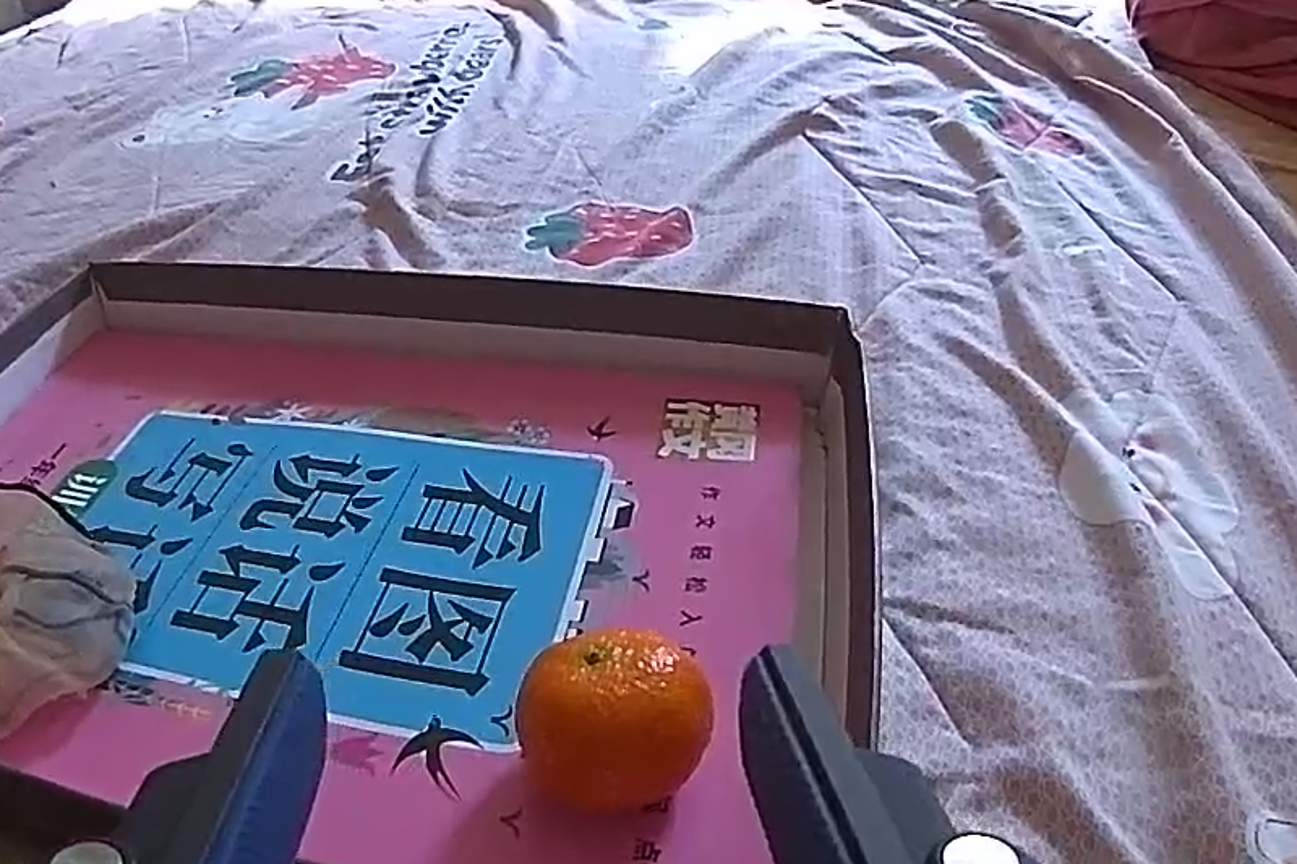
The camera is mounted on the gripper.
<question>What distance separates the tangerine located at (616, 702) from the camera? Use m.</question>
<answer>0.189 m from the camera.</answer>
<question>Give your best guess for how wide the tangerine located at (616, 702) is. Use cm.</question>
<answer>4.0 cm</answer>
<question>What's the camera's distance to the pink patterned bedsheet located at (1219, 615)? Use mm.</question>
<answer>Roughly 230 mm from the viewpoint.</answer>
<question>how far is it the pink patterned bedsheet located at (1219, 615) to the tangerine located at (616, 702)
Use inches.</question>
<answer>Just about 7.1 in.</answer>
